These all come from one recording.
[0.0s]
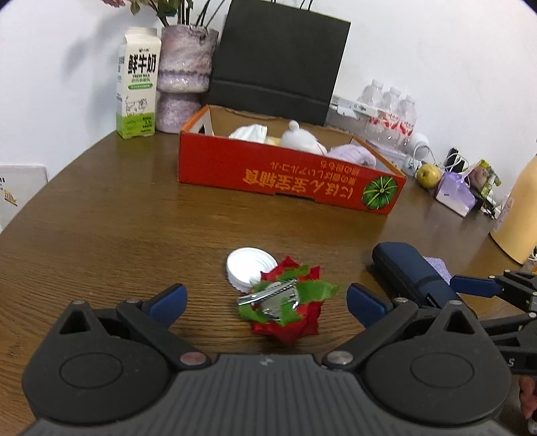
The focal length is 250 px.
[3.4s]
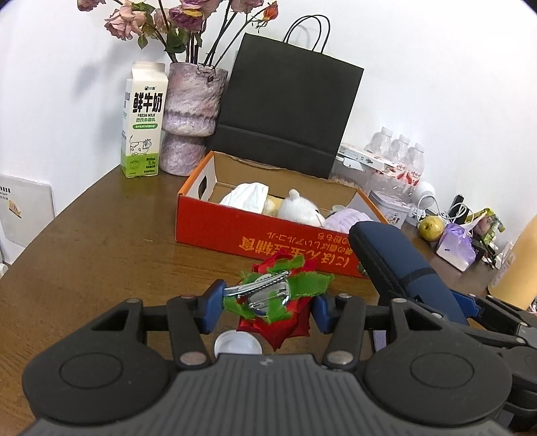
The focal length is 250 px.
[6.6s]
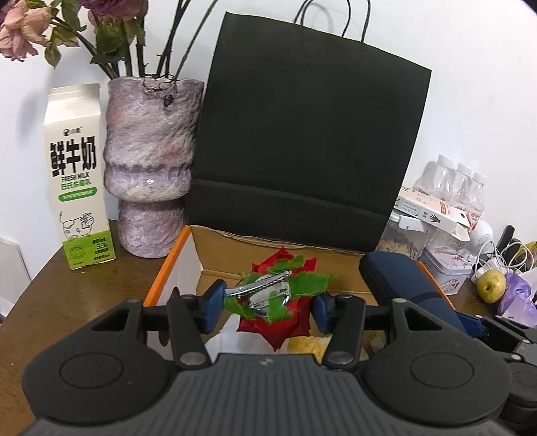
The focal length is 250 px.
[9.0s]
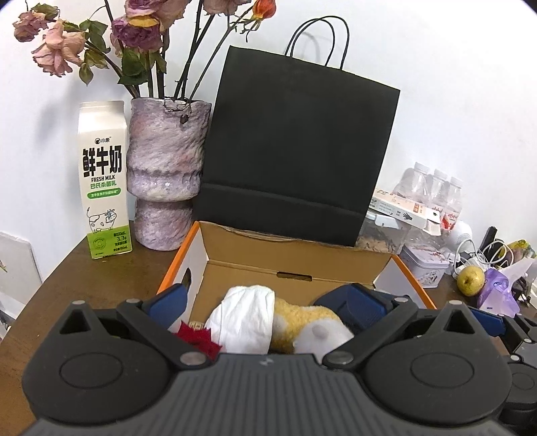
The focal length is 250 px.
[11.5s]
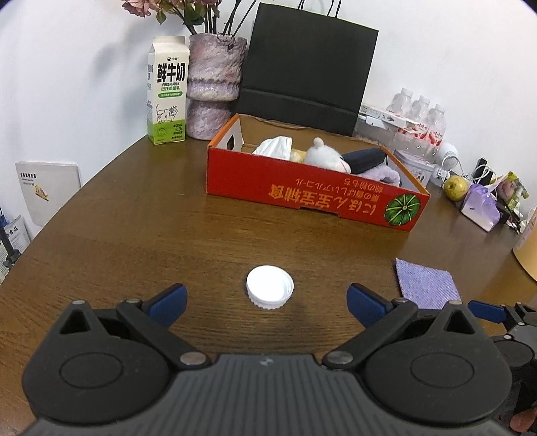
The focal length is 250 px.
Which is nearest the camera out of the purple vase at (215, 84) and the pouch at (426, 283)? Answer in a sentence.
Weighing the purple vase at (215, 84) against the pouch at (426, 283) for camera distance, the nearer is the pouch.
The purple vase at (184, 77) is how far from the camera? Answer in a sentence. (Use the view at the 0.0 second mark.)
The distance from the camera to the purple vase at (184, 77) is 41.4 centimetres.
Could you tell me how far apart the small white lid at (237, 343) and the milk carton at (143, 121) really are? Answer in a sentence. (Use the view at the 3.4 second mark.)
The segment joining the small white lid at (237, 343) and the milk carton at (143, 121) has a length of 41.9 centimetres.
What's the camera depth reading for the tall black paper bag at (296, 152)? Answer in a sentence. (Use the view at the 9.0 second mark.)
From where the picture was taken, the tall black paper bag at (296, 152) is about 33.3 centimetres away.
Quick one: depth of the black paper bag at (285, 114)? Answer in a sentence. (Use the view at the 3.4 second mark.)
Along the camera's viewing axis, the black paper bag at (285, 114) is 46.3 centimetres out.
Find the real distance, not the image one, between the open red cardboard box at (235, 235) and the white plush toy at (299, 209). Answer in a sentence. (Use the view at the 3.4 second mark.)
From the open red cardboard box at (235, 235) to the white plush toy at (299, 209) it is 8.8 centimetres.
